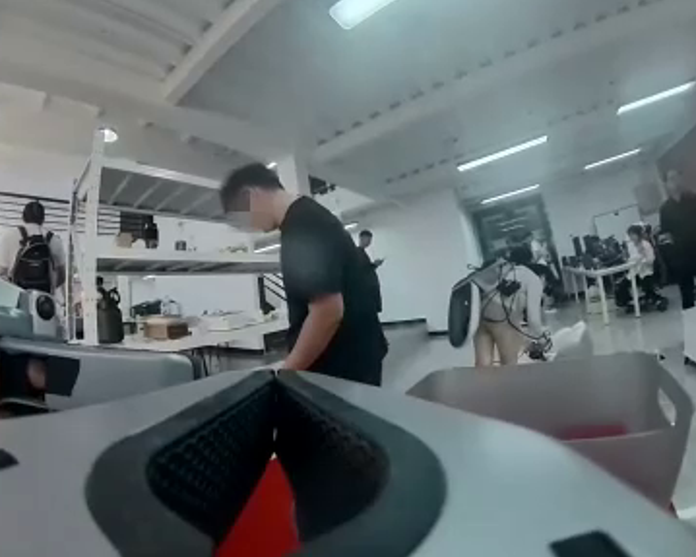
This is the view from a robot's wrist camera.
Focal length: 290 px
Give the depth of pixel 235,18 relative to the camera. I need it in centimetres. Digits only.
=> 117.6
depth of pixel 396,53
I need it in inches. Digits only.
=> 79.2
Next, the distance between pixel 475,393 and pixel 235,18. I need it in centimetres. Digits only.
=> 198.7
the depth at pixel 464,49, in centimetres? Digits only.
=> 205.6
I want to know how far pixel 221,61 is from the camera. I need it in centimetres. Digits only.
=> 166.3
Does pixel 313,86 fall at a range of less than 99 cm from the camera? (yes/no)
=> no
